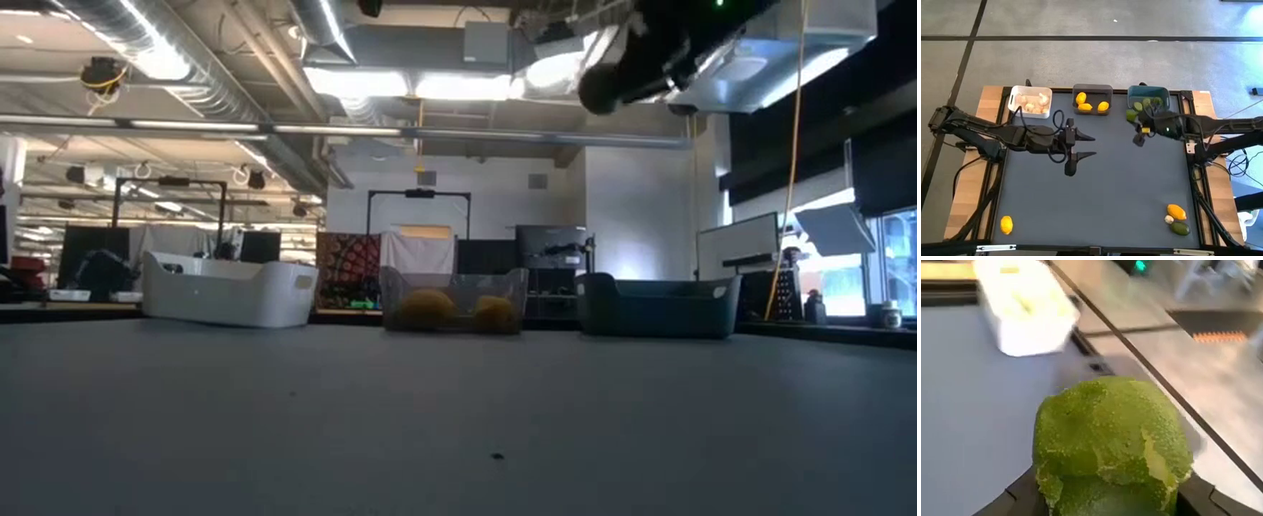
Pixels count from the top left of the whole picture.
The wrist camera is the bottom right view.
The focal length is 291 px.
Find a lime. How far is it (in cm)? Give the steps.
Position in the image: (1110, 447)
Opposite edges: (1032, 455), (1192, 459)
Size in pixels = √((1192 − 1032)² + (459 − 455)²) = 160 px
True size ≈ 4.3 cm
Depth = focal length × true size ÷ size in pixels = 291 × 4.3 ÷ 160 = 7.8 cm
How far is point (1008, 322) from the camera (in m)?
0.472
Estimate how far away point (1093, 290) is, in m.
2.818
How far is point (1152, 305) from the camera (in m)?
2.923
